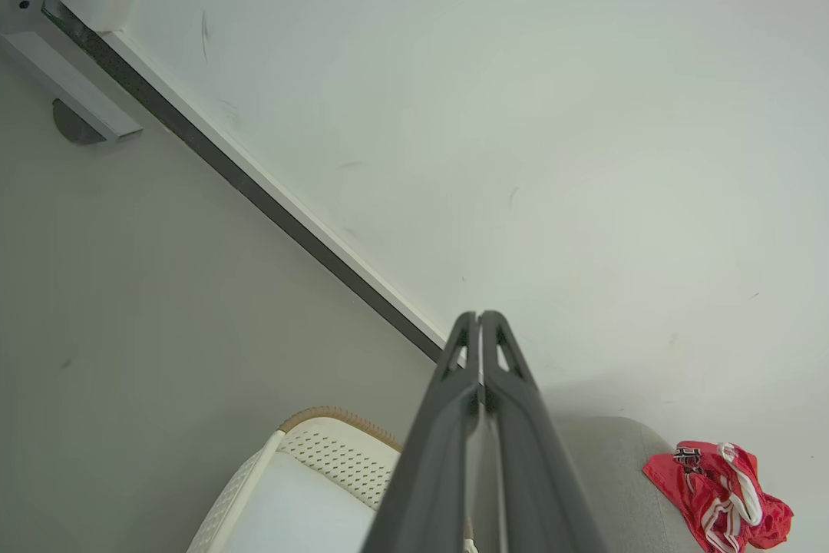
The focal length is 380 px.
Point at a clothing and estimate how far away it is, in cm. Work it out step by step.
Position in the image: (704, 475)
Edge pixels: (687, 522), (756, 469)
Size in the image = sqrt((756 - 687)**2 + (522 - 469)**2) = 87 px
Actual size ~ 12.8 cm
Depth = focal length * actual size / size in the image = 380 * 12.8 / 87 = 55.9 cm
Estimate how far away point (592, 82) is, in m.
0.50
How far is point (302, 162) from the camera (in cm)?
62.2
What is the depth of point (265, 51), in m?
0.53
